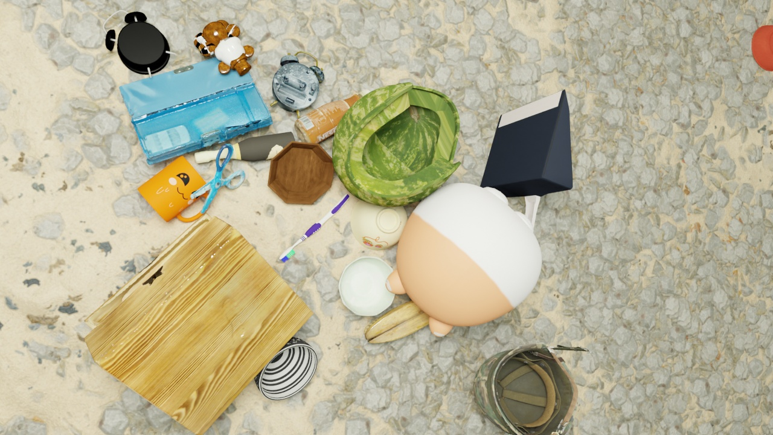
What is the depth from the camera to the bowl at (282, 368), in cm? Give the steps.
Edge pixels: (311, 346), (264, 396)
Actual span parallel to the image plane ≈ 12.8 cm
Span in the image = √((311 - 264)² + (396 - 346)²) = 69 px
Focal length ≈ 550 px
Depth = focal length × actual span / span in the image = 550 × 12.8 / 69 = 102.0 cm
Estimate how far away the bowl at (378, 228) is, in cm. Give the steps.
Edge pixels: (350, 219), (407, 219)
Actual span parallel to the image plane ≈ 11.4 cm
Span in the image = 407 - 350 = 57 px
Depth = focal length × actual span / span in the image = 550 × 11.4 / 57 = 110.0 cm
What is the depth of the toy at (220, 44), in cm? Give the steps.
Edge pixels: (205, 25), (249, 69)
Actual span parallel to the image plane ≈ 11.5 cm
Span in the image = √((249 - 205)² + (69 - 25)²) = 62 px
Depth = focal length × actual span / span in the image = 550 × 11.5 / 62 = 102.0 cm
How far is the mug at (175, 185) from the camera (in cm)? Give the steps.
Edge pixels: (159, 171), (197, 219)
Actual span parallel to the image plane ≈ 11.0 cm
Span in the image = √((197 - 159)² + (219 - 171)²) = 61 px
Depth = focal length × actual span / span in the image = 550 × 11.0 / 61 = 99.2 cm
